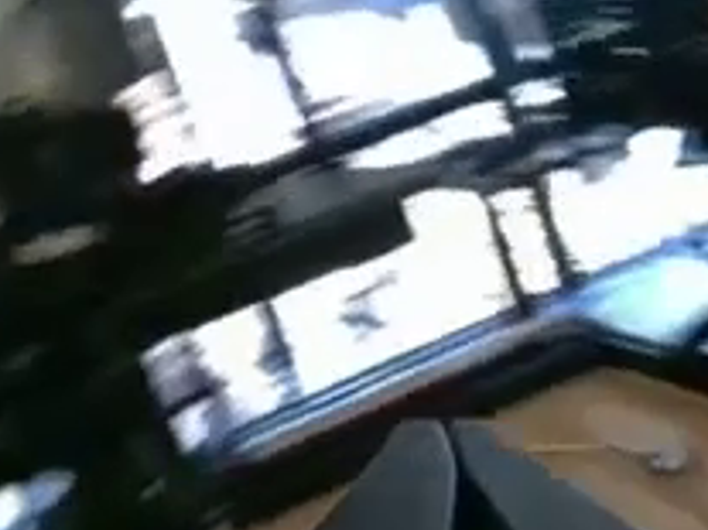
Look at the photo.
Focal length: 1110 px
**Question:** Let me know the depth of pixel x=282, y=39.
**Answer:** The depth is 3.742 m.

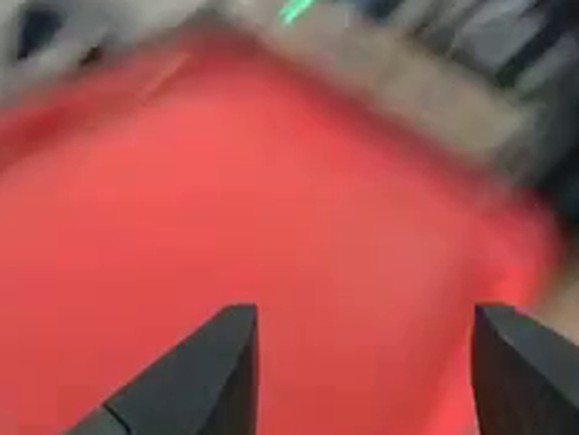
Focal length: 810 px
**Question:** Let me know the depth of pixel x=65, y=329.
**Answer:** The depth is 0.435 m.

